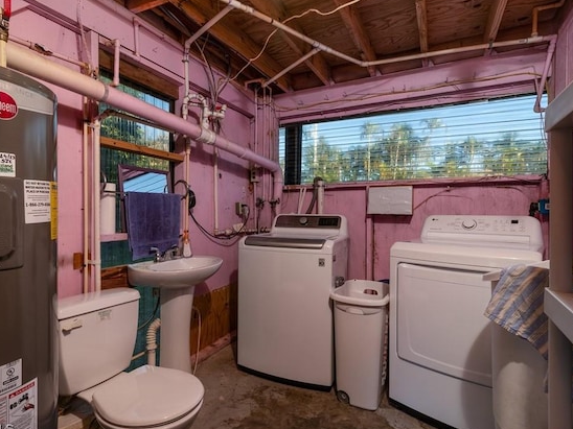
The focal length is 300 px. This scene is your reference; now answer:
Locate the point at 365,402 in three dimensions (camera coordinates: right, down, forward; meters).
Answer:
(0.48, 1.16, 1.84)

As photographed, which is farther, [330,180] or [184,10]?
[330,180]

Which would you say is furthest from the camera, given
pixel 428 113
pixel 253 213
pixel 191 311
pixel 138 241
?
pixel 253 213

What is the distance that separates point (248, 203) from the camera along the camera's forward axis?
2931 mm

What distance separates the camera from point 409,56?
2.24m

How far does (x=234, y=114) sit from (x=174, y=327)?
1.87 m

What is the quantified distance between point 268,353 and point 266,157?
1.79 m

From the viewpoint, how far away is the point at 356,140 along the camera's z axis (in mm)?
2776

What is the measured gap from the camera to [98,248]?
61.1 inches

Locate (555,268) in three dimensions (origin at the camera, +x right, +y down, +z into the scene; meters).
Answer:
(0.52, 0.11, 0.59)

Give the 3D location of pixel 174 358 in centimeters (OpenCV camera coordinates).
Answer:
(-72, 92, 188)

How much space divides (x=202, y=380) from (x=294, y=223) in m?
1.34

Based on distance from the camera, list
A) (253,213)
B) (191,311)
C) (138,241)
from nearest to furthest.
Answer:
1. (138,241)
2. (191,311)
3. (253,213)

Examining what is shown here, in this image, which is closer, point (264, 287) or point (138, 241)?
point (138, 241)

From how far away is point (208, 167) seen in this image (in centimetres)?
241

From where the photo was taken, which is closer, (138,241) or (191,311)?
(138,241)

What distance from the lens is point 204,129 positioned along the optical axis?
6.68 feet

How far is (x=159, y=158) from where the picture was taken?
201 centimetres

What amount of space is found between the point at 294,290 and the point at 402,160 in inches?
57.4

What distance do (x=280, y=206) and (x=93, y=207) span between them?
1.72 metres

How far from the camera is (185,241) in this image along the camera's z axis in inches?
82.7

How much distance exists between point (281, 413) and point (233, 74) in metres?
2.62

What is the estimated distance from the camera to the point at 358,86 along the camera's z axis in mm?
2745
